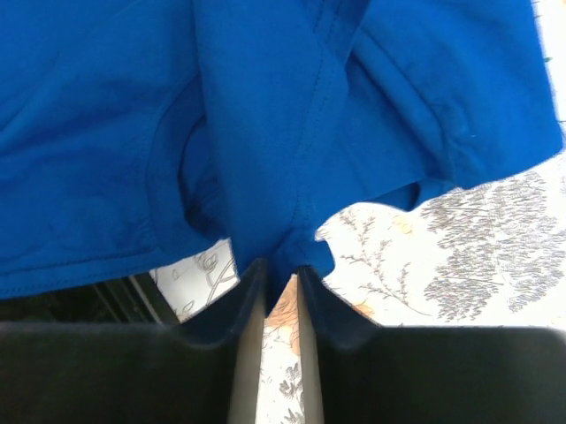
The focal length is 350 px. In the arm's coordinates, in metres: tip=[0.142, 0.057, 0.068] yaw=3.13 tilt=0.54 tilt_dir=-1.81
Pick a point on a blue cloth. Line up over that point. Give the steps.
Blue cloth: pixel (170, 127)
Spot straight below the gripper: (280, 260)
Offset right in the image ≈ -0.049 m
Offset up in the image ≈ 0.051 m
Image right, in the arm's axes = (cos(yaw), sin(yaw)) = (cos(3.13), sin(3.13)) = (-1.000, 0.012)
Image up, in the arm's axes = (-sin(yaw), cos(yaw)) = (-0.012, -1.000)
Move = offset right × image right + offset up × image up = -0.049 × (-1.000, 0.012) + 0.051 × (-0.012, -1.000) = (0.048, -0.052) m
Goal = tip + move = (0.142, 0.057) + (0.048, -0.052) = (0.190, 0.005) m
Distance to move = √(0.048² + (-0.052)²) = 0.071 m
Already lined up (within 0.02 m)? 0.071 ≥ 0.02, so no
